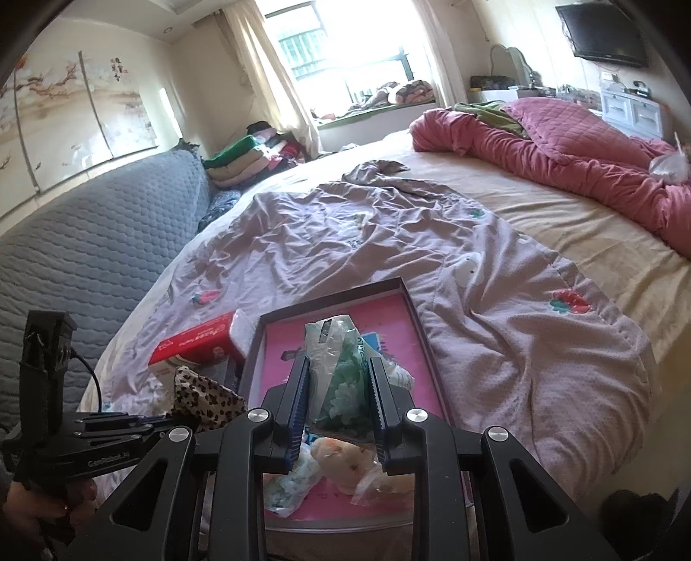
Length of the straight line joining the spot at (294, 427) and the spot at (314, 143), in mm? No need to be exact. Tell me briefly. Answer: Estimated: 2723 mm.
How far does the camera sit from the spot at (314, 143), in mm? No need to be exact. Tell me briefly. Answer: 2309 mm from the camera.
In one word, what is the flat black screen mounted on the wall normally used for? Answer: Watching
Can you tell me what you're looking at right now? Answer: I see a bedroom with a large bed, where my gripper is at a green and white plastic-wrapped packet above an open box with a pink bottom, with folded clothes and a bright window behind.
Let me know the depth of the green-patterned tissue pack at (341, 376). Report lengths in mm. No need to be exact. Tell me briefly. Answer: 108 mm or so.
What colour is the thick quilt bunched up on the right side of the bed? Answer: The bunched-up quilt is pink.
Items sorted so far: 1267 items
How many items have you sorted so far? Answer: 1267 items.
